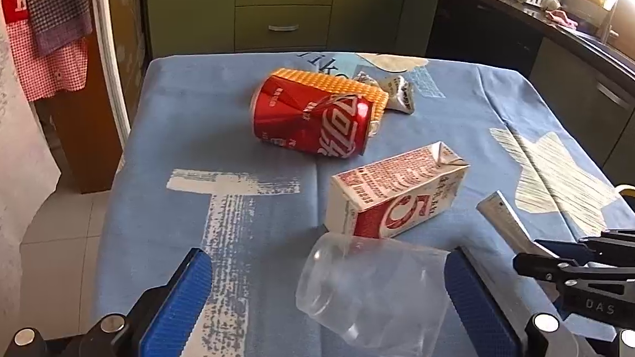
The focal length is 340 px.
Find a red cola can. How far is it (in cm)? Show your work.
Pixel: (292, 114)
Edge pixels: (251, 104), (367, 132)
Size in pixels = sqrt((367 - 251)^2 + (132 - 104)^2) = 119 px
Physical size ≈ 10.8 cm
Distance from the camera = focal length * physical size / size in pixels = 340 * 10.8 / 119 = 30.9 cm
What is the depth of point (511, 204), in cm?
30.7
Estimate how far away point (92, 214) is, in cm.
106.8
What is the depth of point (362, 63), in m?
0.47
